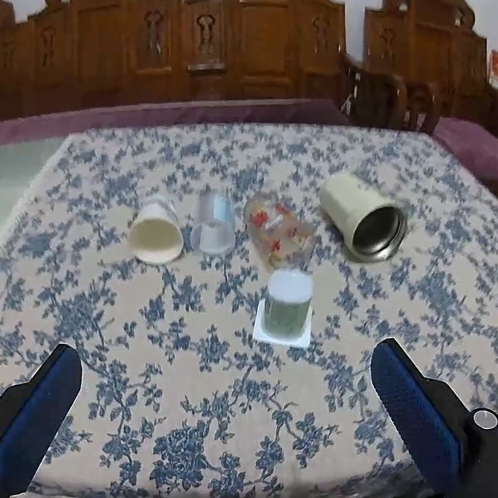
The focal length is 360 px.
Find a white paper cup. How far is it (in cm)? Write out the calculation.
Location: (155, 230)
Edges: (128, 240), (178, 224)
Size in pixels = sqrt((178 - 128)**2 + (240 - 224)**2) = 52 px
Actual size ~ 6.9 cm
Depth = focal length * actual size / size in pixels = 360 * 6.9 / 52 = 47.8 cm
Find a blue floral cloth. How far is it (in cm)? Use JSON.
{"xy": [169, 373], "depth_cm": 34.3}
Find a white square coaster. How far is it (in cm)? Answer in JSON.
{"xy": [274, 340], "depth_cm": 37.6}
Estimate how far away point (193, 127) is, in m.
0.861
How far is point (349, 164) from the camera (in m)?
0.713
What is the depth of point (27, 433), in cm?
7.3
